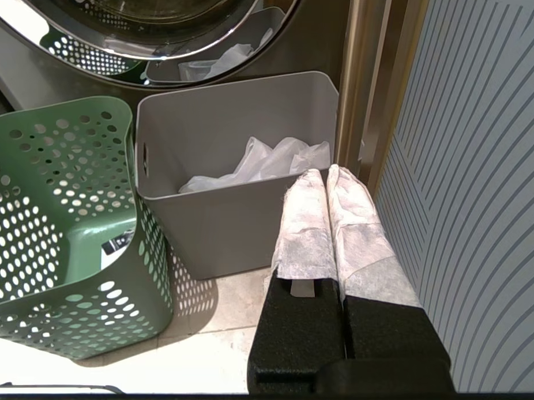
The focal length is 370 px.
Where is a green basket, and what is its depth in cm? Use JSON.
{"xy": [48, 206], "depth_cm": 76.6}
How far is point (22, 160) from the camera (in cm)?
69.4
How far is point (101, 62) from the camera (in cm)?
67.2
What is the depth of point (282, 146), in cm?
80.6
